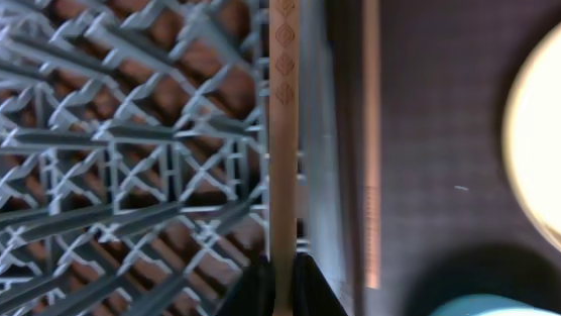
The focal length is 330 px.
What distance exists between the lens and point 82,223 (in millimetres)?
214

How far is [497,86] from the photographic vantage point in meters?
0.23

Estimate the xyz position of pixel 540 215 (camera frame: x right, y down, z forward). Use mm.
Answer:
(176, 39, 221)

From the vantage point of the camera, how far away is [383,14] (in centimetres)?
23.3

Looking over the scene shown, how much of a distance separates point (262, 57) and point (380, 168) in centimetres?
11.5

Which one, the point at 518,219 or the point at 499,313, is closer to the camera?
the point at 499,313

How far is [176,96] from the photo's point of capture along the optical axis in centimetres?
24.4

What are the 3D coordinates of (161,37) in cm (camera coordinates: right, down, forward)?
(-9.0, -9.1, 24.6)

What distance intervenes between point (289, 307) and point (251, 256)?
6.35 inches

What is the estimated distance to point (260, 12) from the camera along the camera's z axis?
0.762 feet

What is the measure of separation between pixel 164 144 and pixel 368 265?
17.1 cm

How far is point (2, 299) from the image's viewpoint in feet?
0.70

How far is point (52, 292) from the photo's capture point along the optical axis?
0.25 metres

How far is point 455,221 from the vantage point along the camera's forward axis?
230mm

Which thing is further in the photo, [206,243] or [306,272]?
[206,243]

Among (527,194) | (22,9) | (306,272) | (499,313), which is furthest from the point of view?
(22,9)

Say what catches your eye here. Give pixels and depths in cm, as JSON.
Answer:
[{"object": "chopstick", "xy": [284, 127], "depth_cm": 8.7}, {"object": "yellow plate", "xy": [558, 127], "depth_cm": 22.0}]

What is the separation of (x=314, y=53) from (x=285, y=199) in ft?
0.55
